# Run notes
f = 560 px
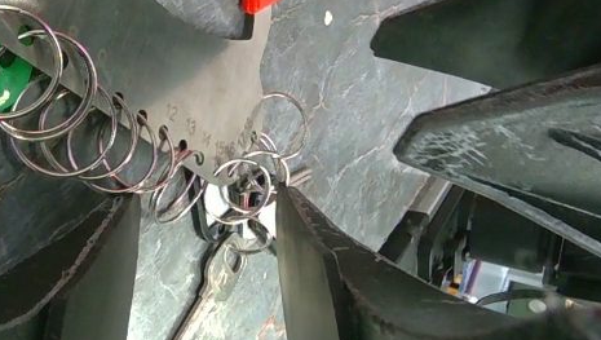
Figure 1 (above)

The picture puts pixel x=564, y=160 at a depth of 15.3 centimetres.
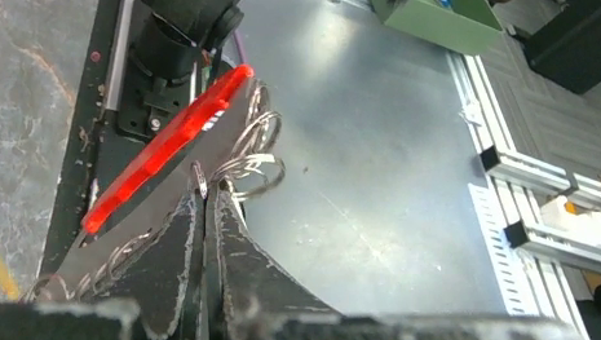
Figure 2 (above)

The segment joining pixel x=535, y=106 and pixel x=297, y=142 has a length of 254.6 centimetres.
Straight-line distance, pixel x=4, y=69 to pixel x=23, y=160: 9.6 centimetres.
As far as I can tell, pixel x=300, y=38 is 72.5 centimetres from the camera.
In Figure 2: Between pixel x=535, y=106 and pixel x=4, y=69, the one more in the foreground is pixel x=4, y=69.
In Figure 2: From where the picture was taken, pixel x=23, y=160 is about 42.7 centimetres away.
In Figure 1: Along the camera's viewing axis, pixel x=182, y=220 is 17.2 centimetres out.
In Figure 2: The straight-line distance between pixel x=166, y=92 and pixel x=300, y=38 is 24.9 centimetres.
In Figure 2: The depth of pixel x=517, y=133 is 264.0 centimetres.
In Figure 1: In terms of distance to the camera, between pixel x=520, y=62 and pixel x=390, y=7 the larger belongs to pixel x=390, y=7.
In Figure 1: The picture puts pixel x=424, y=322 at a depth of 6.6 centimetres.
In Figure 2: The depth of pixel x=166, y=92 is 53.6 centimetres.
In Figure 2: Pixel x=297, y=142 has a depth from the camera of 61.6 centimetres.
